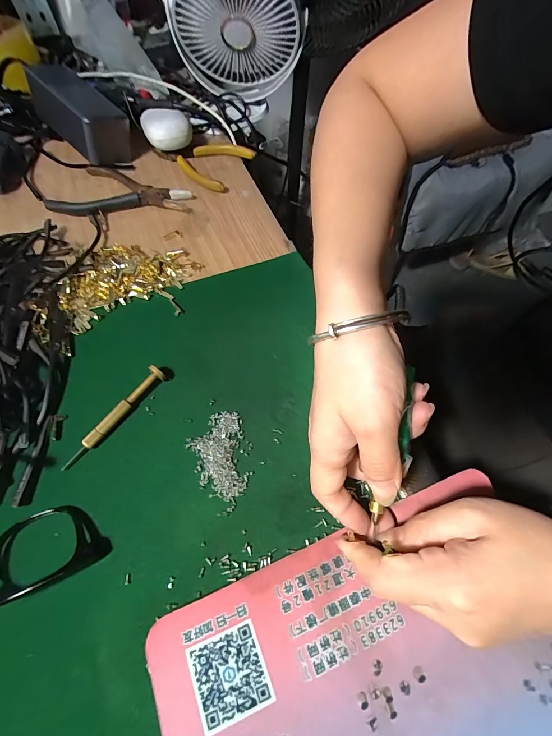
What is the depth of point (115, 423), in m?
0.242
